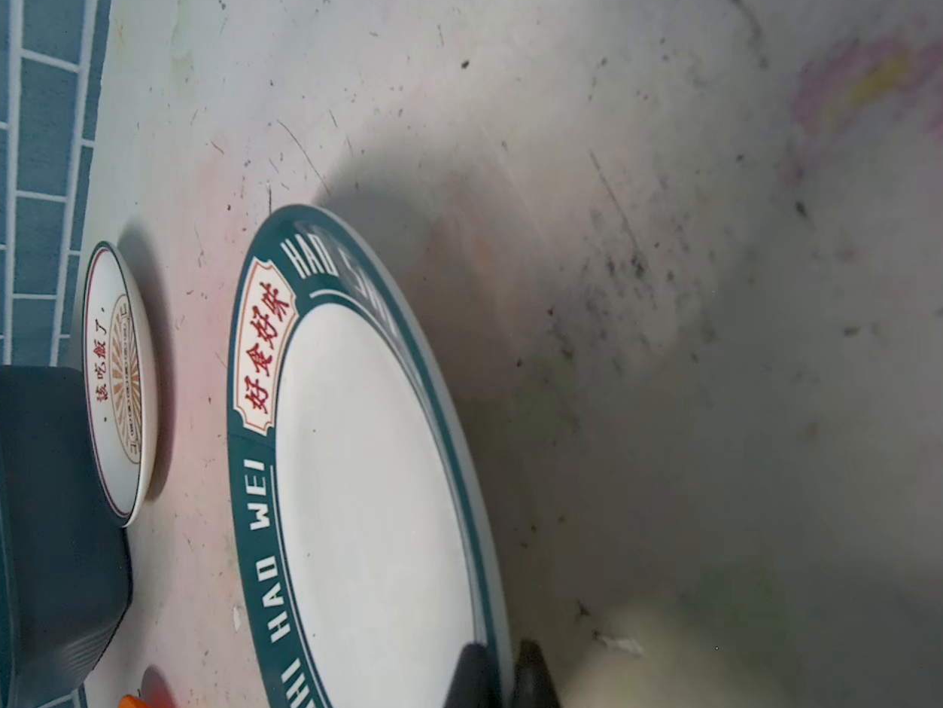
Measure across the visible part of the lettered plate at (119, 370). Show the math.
True size ≈ 17.5 cm
Opposite edges: (106, 243), (134, 518)
Apparent size = √((134 − 106)² + (518 − 243)²) = 276 px
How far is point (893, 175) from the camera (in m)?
0.07
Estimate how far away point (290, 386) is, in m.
0.18
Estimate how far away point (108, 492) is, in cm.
38.4
